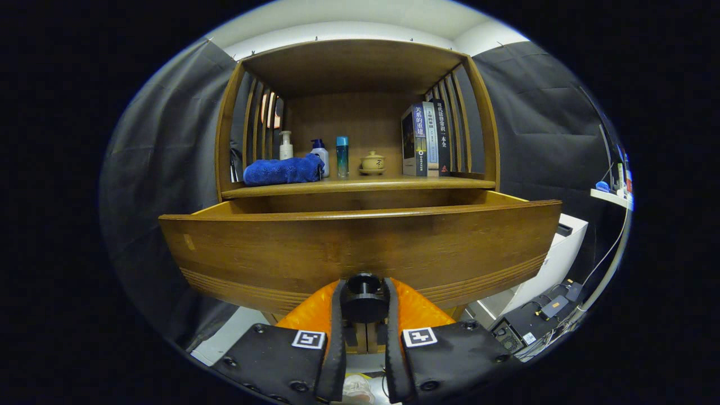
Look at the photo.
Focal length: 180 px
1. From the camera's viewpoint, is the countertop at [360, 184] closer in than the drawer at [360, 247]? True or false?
False.
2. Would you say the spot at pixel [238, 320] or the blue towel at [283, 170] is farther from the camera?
The spot at pixel [238, 320], it's more distant.
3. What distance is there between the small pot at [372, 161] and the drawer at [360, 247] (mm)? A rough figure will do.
Best guess: 451mm.
